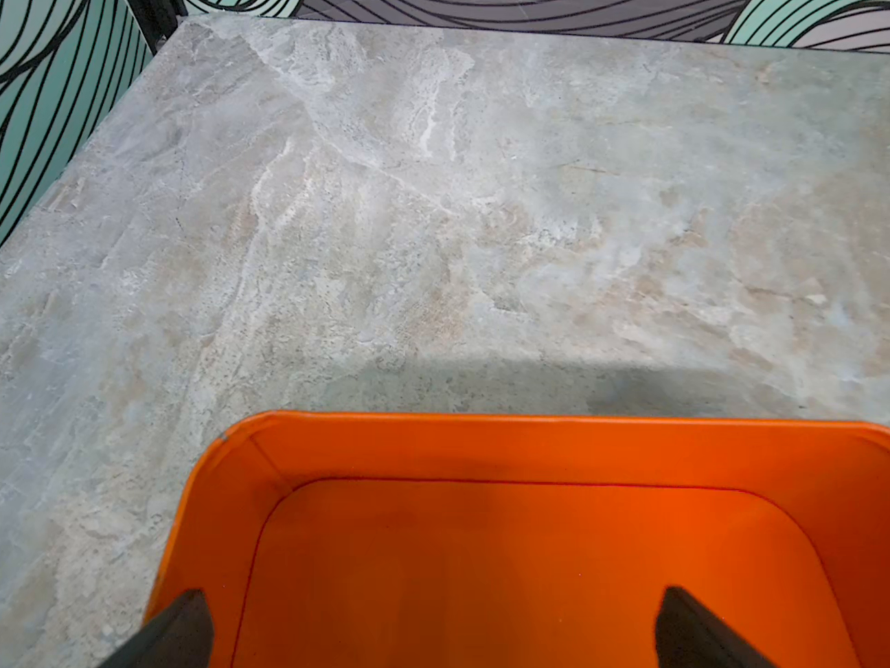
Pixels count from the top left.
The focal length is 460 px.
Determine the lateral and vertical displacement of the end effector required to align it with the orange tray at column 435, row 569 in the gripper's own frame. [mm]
right 2 millimeters / down 41 millimeters
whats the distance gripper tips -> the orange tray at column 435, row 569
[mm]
58 millimeters
